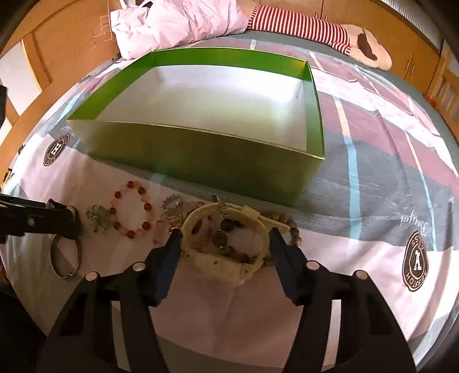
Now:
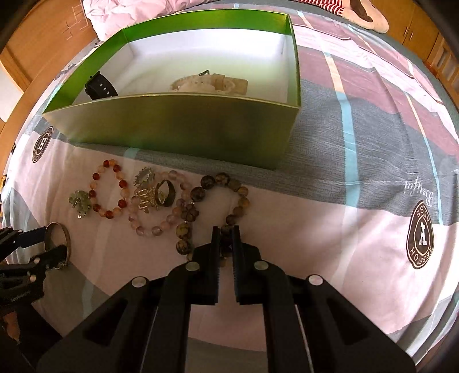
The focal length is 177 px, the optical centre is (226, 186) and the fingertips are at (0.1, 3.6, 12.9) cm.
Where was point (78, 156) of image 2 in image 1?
[98, 170]
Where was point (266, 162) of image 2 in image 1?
[284, 200]
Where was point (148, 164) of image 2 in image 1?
[174, 191]
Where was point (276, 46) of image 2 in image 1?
[293, 90]
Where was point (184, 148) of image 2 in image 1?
[207, 180]
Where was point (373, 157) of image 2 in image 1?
[374, 195]
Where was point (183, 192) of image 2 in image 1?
[210, 222]
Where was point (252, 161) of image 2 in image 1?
[271, 198]
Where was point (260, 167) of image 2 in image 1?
[278, 203]
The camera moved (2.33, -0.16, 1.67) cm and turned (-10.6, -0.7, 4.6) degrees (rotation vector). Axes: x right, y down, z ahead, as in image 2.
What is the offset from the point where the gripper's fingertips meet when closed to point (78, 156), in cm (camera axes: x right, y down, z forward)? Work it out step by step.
Match in image 1: (98, 170)
Lens distortion: too large to triangulate
Depth by eye ~ 16.9 cm
Right of the camera ~ -19.5 cm
Down from the camera ~ -4.0 cm
Offset = (right, down, depth) - fingertips = (-19.5, -4.0, 16.9) - (0.1, 3.6, 12.9) = (-19.6, -7.6, 4.0) cm
Is that point where the fingertips would close? no
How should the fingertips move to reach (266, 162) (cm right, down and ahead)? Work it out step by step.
Match in image 1: (284, 200)
Lens distortion: too large to triangulate
Depth by eye ~ 13.5 cm
Right of the camera = (x - centre x) * depth / focal length = (266 - 226) * 13.5 / 177 = 3.1 cm
Down from the camera = (y - centre y) * depth / focal length = (162 - 186) * 13.5 / 177 = -1.8 cm
Offset = (right, down, depth) - fingertips = (3.1, -1.8, 13.5) - (0.1, 3.6, 12.9) = (3.0, -5.4, 0.6) cm
Is that point where the fingertips would close? no
